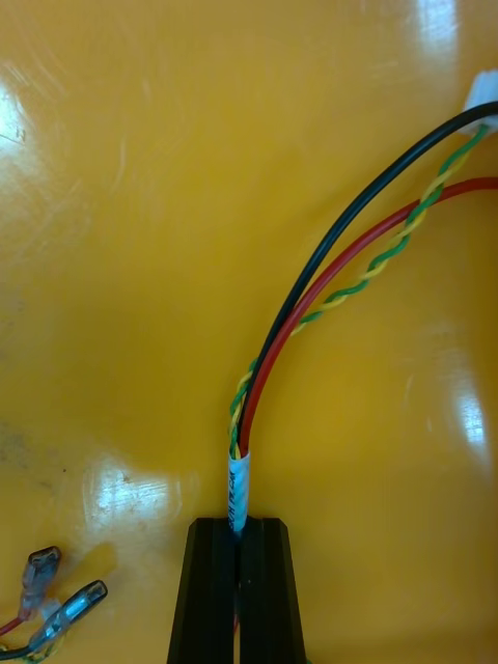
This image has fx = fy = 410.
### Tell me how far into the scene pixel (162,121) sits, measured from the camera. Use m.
0.070 m

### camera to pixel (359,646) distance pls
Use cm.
11.6 cm

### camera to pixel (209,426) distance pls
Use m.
0.091 m

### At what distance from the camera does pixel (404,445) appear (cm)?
9.3 cm

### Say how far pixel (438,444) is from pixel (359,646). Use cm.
6.9 cm

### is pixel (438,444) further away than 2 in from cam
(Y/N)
Y

